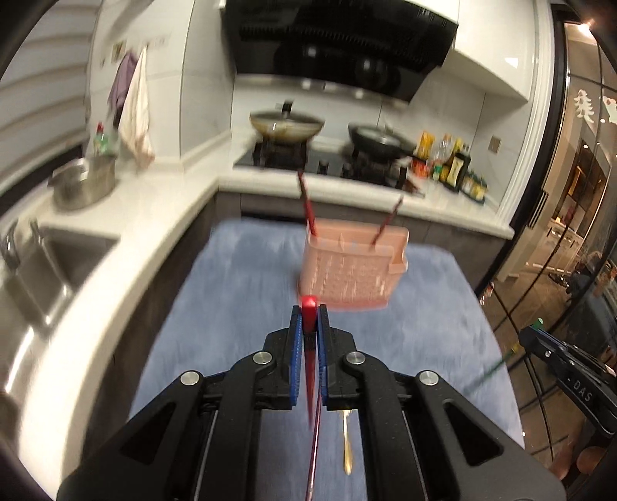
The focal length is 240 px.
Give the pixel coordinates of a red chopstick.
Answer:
(309, 328)

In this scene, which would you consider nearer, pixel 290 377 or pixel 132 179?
pixel 290 377

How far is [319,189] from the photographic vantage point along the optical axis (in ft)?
2.443

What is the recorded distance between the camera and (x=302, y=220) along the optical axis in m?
0.826

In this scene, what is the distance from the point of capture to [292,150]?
3.142 feet

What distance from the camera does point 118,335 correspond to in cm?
26.9

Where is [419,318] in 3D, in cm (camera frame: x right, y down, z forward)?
(22.8, 14.1, 44.0)

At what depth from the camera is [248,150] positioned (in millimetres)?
973

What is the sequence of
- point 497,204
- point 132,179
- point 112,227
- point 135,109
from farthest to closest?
1. point 497,204
2. point 132,179
3. point 135,109
4. point 112,227

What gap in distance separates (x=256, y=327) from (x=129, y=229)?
36.7cm

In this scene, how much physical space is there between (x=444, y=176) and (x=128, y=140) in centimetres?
141.3

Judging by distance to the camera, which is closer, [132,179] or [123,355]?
[123,355]

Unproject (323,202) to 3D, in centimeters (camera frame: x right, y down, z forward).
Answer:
(4.7, -16.0, 77.8)

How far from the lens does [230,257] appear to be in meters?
0.501

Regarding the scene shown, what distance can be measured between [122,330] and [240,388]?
36.9cm

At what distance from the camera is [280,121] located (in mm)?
791

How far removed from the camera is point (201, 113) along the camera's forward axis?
28.74 inches
